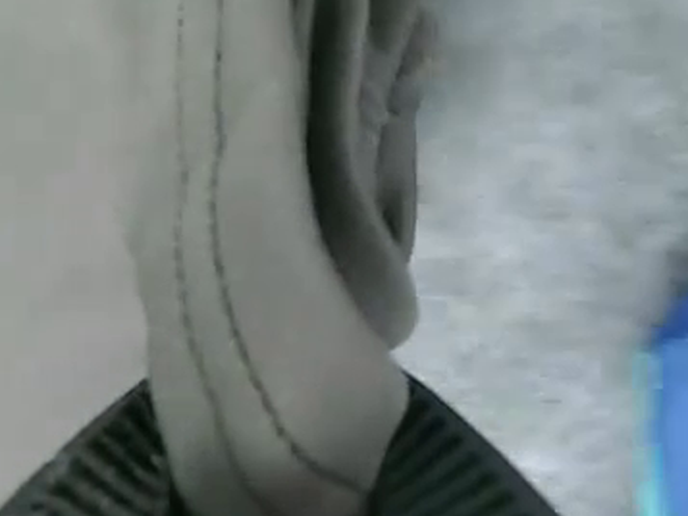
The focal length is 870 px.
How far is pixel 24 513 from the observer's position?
0.306ft

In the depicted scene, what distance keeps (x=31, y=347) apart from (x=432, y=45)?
118 mm

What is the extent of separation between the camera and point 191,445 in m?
0.105

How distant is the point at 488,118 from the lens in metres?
0.189

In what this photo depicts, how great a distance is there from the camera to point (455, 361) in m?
0.218

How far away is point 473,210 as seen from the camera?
0.651 feet

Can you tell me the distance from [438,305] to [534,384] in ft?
0.109

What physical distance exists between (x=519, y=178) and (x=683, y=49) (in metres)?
0.042

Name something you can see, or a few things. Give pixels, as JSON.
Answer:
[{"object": "olive shirt", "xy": [105, 93]}]

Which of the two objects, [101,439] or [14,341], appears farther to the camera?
[14,341]

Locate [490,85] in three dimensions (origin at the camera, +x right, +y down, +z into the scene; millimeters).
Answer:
(31, -37, 185)

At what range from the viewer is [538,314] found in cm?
20.9

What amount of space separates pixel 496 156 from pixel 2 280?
0.118 metres

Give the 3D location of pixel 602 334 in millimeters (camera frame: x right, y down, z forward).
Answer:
(62, 18, 211)

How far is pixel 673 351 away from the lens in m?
0.194

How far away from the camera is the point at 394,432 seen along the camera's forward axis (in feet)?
0.368

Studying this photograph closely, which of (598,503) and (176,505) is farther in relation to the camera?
(598,503)

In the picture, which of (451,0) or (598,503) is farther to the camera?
(598,503)
